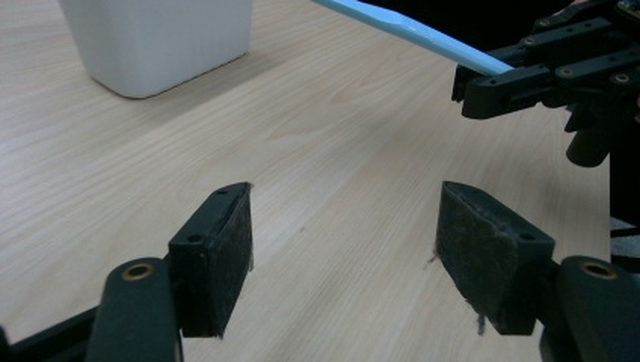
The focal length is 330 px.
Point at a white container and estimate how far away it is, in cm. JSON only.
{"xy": [150, 41], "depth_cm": 22.7}
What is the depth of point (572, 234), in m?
0.258
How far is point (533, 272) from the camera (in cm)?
6.7
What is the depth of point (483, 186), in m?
0.275
